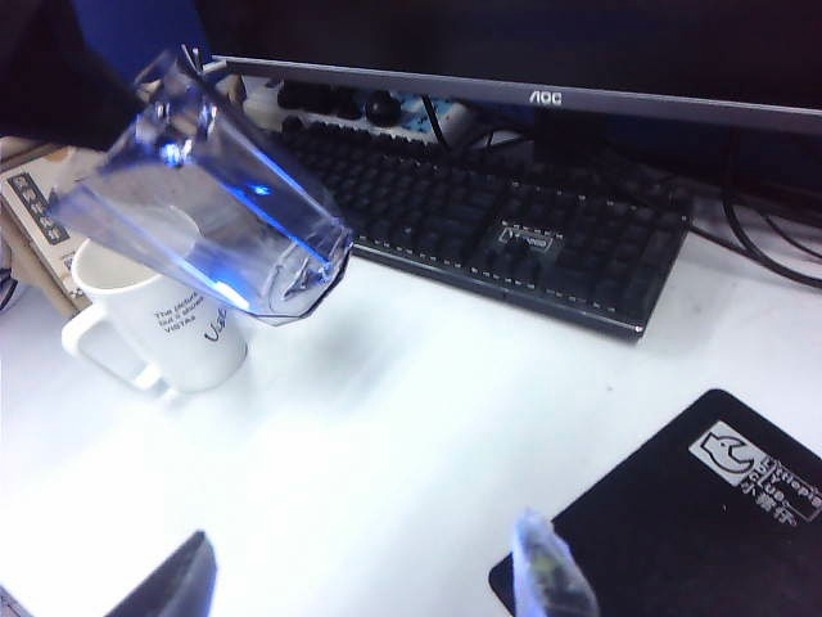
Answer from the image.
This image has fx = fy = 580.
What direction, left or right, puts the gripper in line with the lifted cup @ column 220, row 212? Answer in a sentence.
Aligning the TCP with the lifted cup @ column 220, row 212 requires a shift to the left.
